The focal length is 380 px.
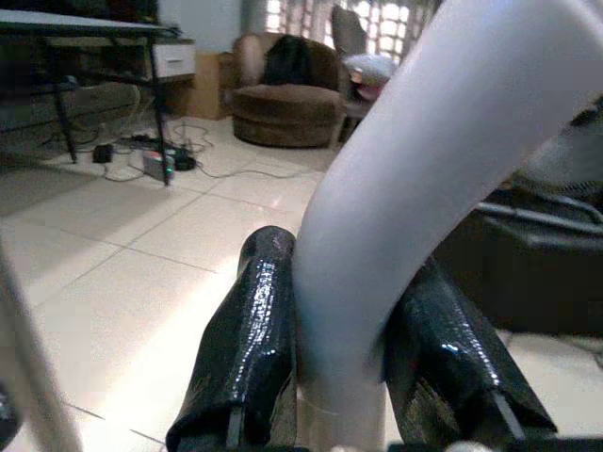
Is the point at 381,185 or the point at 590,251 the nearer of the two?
the point at 381,185

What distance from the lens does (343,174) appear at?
0.222 ft

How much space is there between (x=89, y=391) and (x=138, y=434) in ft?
0.51

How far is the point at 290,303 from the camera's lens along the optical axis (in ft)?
0.22

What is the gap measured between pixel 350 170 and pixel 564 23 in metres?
0.05

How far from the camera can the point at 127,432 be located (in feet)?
2.45

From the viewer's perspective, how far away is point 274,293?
0.07 m

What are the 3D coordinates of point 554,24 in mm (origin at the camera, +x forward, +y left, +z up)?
(72, -48, 37)

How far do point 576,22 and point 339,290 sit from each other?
67mm

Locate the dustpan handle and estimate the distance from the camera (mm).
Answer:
(415,216), 60 mm

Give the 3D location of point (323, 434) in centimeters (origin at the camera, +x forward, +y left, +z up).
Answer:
(8.6, -0.5, -4.8)

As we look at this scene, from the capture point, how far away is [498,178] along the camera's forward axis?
2.59 inches

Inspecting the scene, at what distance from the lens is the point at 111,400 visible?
31.24 inches

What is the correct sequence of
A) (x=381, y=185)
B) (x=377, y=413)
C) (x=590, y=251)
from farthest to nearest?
1. (x=590, y=251)
2. (x=377, y=413)
3. (x=381, y=185)

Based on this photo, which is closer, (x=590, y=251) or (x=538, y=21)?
(x=538, y=21)

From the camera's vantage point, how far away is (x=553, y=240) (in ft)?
3.02

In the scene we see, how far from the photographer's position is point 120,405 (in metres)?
0.79

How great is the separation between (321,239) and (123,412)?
2.895 ft
